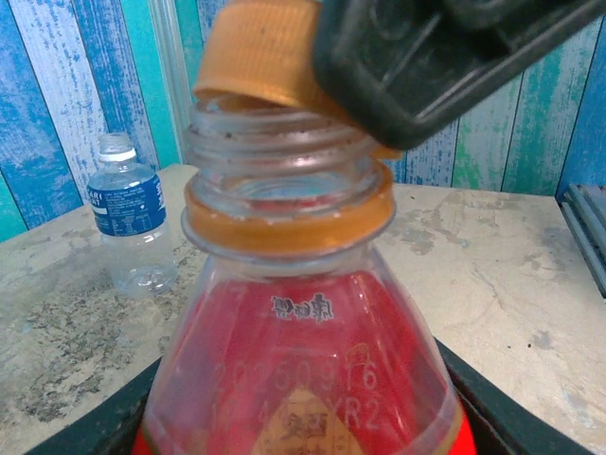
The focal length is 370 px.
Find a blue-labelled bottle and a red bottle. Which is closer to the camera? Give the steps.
Blue-labelled bottle: pixel (125, 189), depth ≈ 32.6 cm
Red bottle: pixel (301, 353), depth ≈ 6.5 cm
Comparison: 6.5 < 32.6
Closer: red bottle
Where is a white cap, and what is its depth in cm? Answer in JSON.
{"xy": [116, 149], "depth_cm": 32.7}
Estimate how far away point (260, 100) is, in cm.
5.7
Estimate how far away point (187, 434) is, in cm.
6.3
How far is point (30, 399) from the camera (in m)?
0.269
